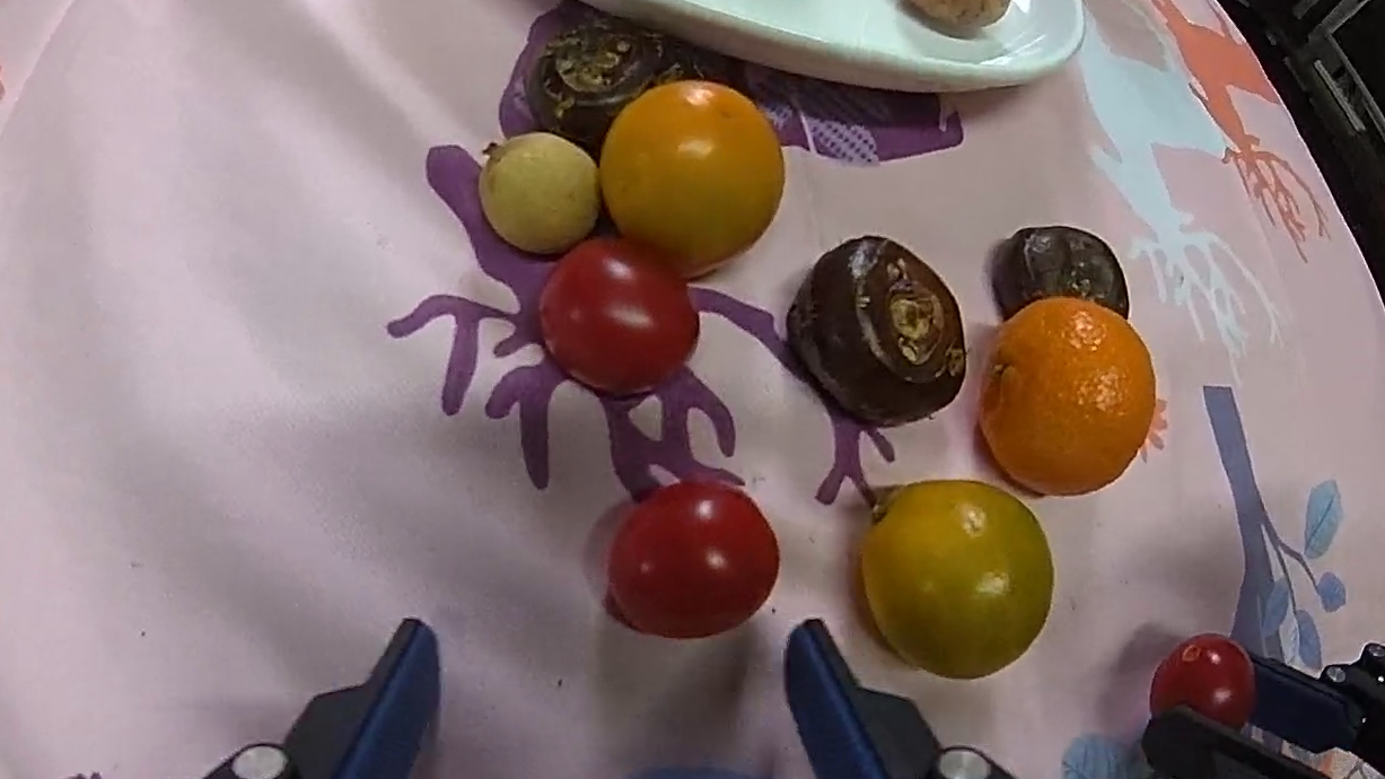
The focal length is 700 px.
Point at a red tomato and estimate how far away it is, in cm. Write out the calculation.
Location: (694, 557)
Opposite edges: (608, 560), (779, 560)
Apparent span = 779 - 608 = 171 px
True span ≈ 3.1 cm
Distance from the camera = focal length × true span / apparent span = 700 × 3.1 / 171 = 12.7 cm
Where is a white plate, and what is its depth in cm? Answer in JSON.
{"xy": [807, 1], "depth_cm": 18.7}
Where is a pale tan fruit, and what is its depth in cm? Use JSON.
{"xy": [537, 185], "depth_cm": 13.5}
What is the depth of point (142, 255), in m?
0.140
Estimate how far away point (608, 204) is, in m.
0.139
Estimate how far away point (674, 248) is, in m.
0.137
